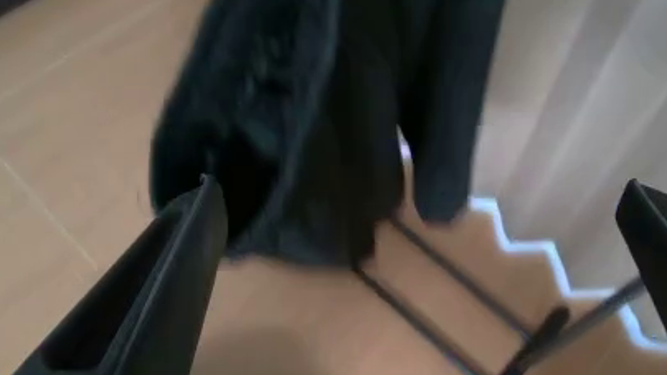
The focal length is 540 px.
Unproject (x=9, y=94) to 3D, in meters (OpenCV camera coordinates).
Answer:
(-0.900, -0.255, 1.620)

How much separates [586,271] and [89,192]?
1272 millimetres

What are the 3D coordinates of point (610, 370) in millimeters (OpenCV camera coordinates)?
(657, 434, 1192)

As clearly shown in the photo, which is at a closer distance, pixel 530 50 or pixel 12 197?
pixel 530 50

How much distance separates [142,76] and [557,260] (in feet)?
4.157

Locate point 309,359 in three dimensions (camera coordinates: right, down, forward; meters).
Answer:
(-0.052, 0.400, 1.242)

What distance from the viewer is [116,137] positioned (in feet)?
5.064

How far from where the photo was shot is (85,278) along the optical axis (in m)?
1.353

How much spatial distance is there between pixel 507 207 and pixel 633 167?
0.399m

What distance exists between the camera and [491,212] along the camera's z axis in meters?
1.399

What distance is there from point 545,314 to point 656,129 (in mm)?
560

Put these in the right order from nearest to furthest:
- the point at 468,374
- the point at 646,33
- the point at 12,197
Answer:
the point at 646,33 → the point at 468,374 → the point at 12,197

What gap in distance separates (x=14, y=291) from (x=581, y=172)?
1.328 meters

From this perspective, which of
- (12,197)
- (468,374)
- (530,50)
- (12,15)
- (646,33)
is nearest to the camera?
(646,33)

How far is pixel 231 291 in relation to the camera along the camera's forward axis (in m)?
1.329

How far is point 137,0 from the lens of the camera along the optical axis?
1.786 m

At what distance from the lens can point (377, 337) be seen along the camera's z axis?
4.121 ft

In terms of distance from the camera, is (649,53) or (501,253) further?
(501,253)

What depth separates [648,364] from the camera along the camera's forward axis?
1.194 meters

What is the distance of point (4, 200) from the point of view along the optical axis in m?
1.459

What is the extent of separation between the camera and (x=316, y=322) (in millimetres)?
1282

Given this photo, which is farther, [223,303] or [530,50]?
[223,303]

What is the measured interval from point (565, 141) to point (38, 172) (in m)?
1.311
